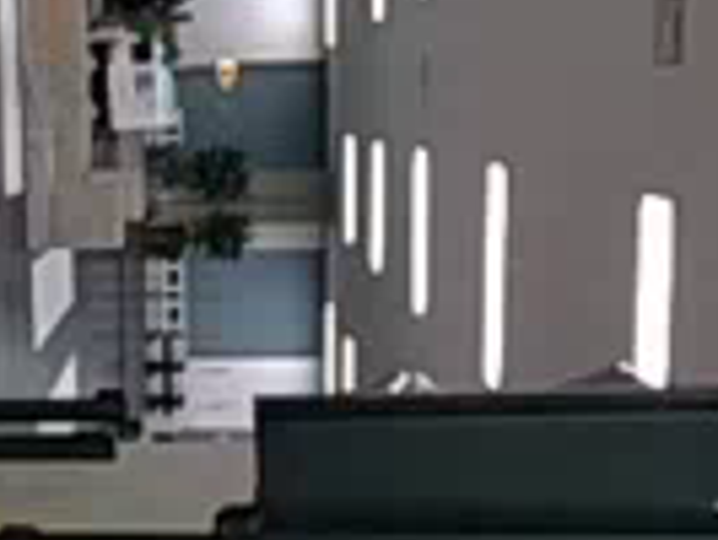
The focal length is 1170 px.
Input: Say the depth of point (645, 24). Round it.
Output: ~470 cm.
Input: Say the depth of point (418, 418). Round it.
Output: ~183 cm.
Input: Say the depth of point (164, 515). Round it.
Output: ~262 cm.
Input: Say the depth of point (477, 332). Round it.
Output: ~699 cm.
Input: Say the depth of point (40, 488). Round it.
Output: ~272 cm.
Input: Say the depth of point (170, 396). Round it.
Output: ~1012 cm.
